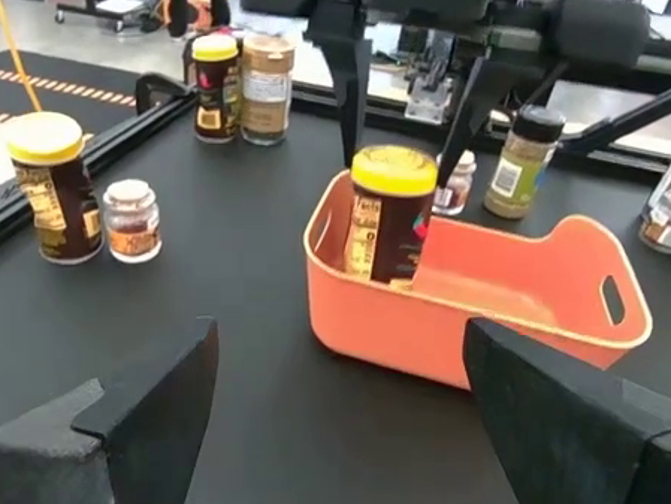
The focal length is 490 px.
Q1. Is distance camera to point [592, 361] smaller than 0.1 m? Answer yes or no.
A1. No

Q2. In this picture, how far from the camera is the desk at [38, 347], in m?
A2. 0.299 m

